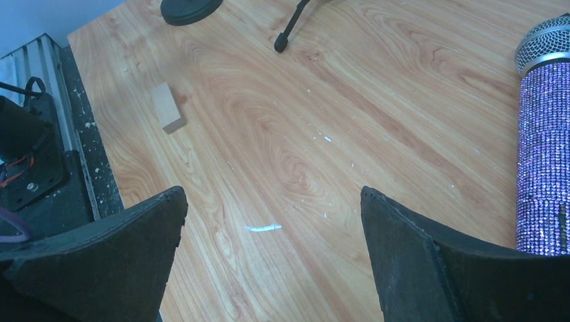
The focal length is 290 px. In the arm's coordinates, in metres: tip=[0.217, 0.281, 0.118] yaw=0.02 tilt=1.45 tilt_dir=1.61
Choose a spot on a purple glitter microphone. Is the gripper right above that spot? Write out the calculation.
Purple glitter microphone: at (543, 50)
Going straight down, the gripper lands at: (305, 250)
Error right in the image ≈ 0.209 m
Error up in the image ≈ 0.134 m
Image right, in the arm's axes = (cos(yaw), sin(yaw)) = (cos(0.02), sin(0.02)) = (1.000, 0.020)
Image up, in the arm's axes = (-sin(yaw), cos(yaw)) = (-0.020, 1.000)
Move = error right * image right + error up * image up = 0.209 * (1.000, 0.020) + 0.134 * (-0.020, 1.000) = (0.206, 0.138) m
Goal = tip + move = (0.217, 0.281) + (0.206, 0.138) = (0.423, 0.419) m
Distance to move = sqrt(0.206^2 + 0.138^2) = 0.248 m
Lined up (within 0.02 m)? 0.248 >= 0.02, so no
